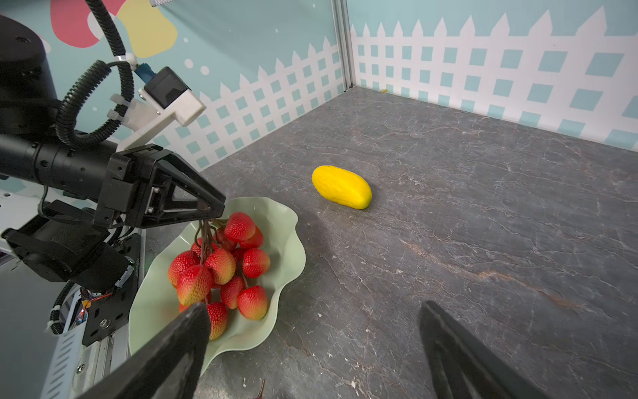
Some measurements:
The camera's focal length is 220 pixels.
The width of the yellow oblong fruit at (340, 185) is 0.053 m.
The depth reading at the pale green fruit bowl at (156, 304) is 0.290 m.
